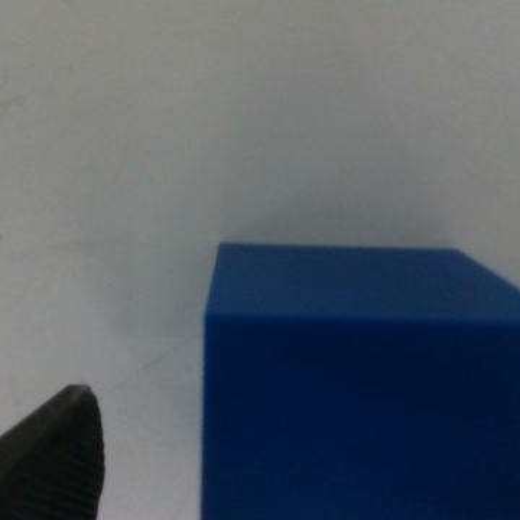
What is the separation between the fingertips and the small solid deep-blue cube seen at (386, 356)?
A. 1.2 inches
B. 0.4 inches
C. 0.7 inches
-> A.
